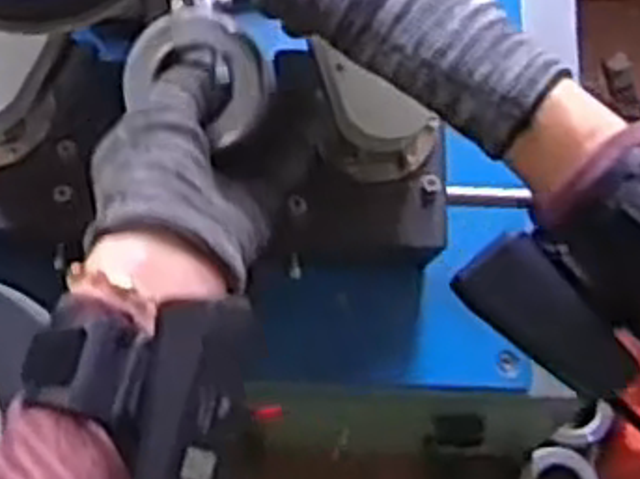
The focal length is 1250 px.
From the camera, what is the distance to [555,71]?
467 mm

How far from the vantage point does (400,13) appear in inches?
18.52

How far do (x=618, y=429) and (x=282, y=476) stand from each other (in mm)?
243

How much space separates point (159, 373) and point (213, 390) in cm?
2.2

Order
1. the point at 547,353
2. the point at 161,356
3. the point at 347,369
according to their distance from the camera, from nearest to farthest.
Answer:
the point at 161,356, the point at 547,353, the point at 347,369

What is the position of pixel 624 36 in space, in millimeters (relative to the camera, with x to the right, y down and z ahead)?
(252, -170, 1049)

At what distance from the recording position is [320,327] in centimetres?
78.1

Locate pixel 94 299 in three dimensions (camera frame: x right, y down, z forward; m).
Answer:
(-0.083, 0.022, 0.457)

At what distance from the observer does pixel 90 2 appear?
59.0cm

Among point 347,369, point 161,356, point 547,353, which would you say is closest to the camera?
point 161,356

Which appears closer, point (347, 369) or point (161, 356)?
point (161, 356)

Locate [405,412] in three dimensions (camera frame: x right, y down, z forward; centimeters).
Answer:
(5.5, 11.2, 82.8)

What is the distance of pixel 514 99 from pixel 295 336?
1.144 ft

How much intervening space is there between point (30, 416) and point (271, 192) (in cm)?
15.3

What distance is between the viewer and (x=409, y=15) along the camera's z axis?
471mm

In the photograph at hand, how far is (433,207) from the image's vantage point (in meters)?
0.708

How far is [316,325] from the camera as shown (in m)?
0.781

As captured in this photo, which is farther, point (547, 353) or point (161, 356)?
point (547, 353)

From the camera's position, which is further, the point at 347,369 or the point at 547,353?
the point at 347,369

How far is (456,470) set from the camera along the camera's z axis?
89.9cm

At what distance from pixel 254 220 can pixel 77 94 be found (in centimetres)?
22.2

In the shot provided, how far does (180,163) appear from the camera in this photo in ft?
1.601

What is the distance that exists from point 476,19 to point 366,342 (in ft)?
1.114
